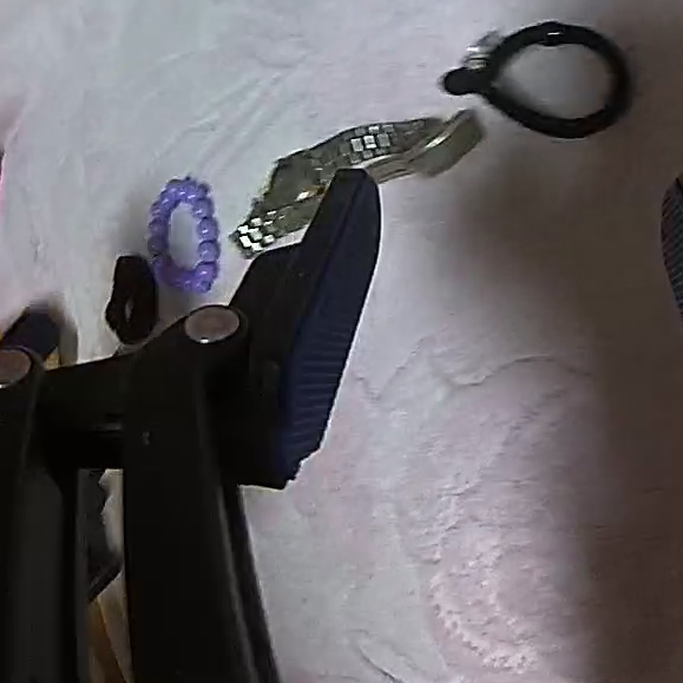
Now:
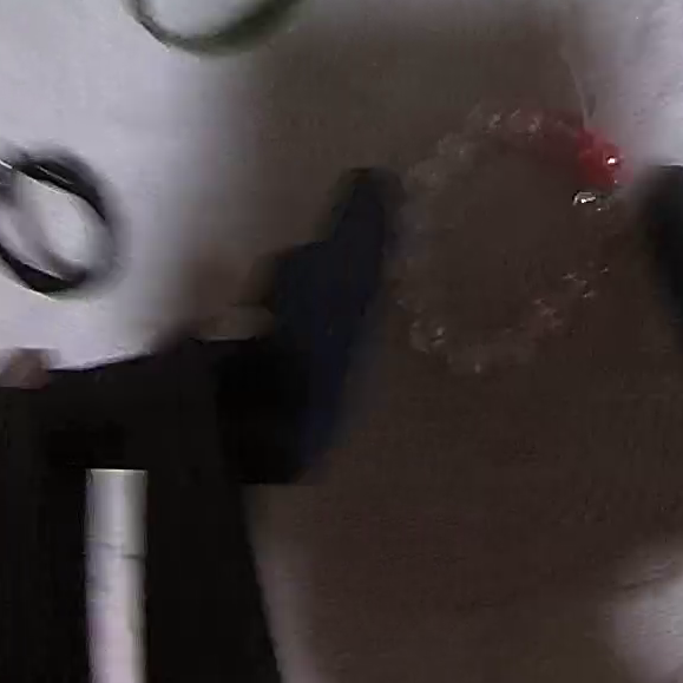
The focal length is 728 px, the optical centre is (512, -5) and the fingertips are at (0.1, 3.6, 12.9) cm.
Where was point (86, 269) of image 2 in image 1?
[608, 108]
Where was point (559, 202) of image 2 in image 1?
out of view
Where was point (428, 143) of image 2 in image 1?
out of view
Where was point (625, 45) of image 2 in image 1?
out of view
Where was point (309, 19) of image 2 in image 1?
out of view
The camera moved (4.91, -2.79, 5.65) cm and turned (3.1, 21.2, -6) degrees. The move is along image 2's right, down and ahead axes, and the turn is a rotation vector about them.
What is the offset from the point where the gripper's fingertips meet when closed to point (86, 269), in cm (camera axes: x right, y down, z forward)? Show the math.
In image 1: (608, 108)
Lens distortion: too large to triangulate
Depth ≈ 14.7 cm
Right of the camera ≈ -10.5 cm
Down from the camera ≈ 6.7 cm
Offset = (right, down, depth) - fingertips = (-10.5, 6.7, 14.7) - (0.1, 3.6, 12.9) = (-10.6, 3.1, 1.8) cm
If I closed now, would that point be between the fingertips? no
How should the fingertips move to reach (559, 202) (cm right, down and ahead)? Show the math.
In image 1: out of view, so can't triangulate
Depth ≈ 12.9 cm
Right of the camera = (x - centre x) × depth / focal length = (559 - 512) × 12.9 / 728 = 0.8 cm
Down from the camera = (y - centre y) × depth / focal length = (202 - (-5)) × 12.9 / 728 = 3.7 cm
Offset = (right, down, depth) - fingertips = (0.8, 3.7, 12.9) - (0.1, 3.6, 12.9) = (0.7, 0.1, 0.0) cm
If I closed now, would that point be between the fingertips? yes
